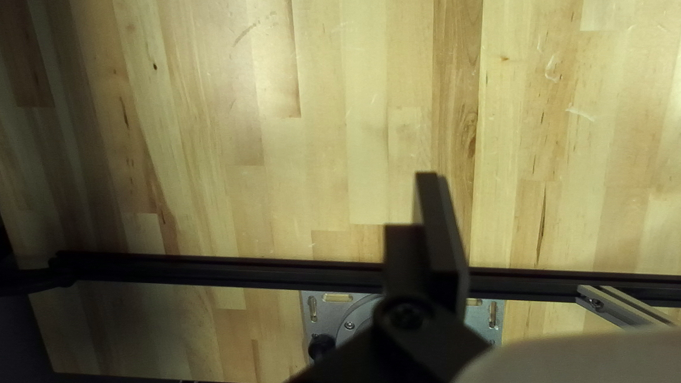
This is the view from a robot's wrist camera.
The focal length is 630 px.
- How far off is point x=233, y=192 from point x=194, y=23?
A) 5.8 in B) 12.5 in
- A)
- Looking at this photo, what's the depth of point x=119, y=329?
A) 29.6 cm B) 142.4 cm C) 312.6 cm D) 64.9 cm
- D)
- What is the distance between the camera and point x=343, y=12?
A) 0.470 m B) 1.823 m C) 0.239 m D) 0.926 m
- A)
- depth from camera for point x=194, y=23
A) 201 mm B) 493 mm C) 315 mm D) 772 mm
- B)
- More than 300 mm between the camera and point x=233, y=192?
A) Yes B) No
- A)
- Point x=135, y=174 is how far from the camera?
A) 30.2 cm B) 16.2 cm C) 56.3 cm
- C)
